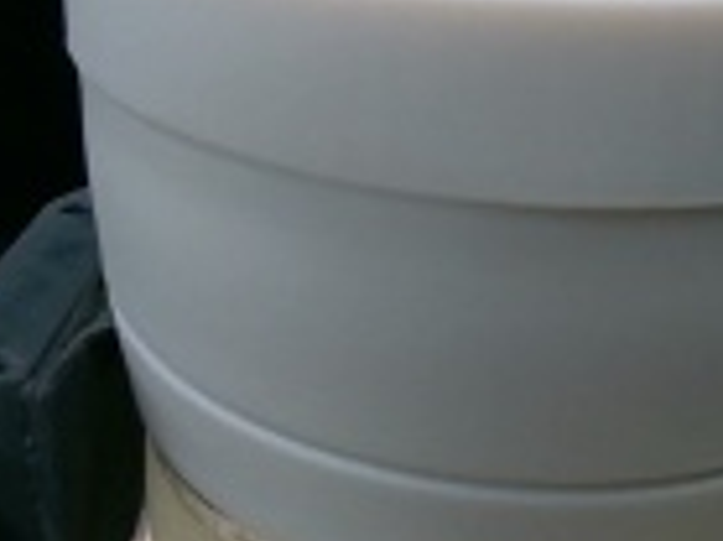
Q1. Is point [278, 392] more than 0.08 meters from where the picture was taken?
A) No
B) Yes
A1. A

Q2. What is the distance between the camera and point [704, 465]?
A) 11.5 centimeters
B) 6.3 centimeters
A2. B

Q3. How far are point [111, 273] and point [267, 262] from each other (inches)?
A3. 0.7 inches

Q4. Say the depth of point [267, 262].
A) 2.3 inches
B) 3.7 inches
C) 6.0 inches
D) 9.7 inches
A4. A

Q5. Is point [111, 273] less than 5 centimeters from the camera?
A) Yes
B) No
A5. B

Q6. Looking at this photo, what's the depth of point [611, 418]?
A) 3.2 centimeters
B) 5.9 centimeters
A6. B

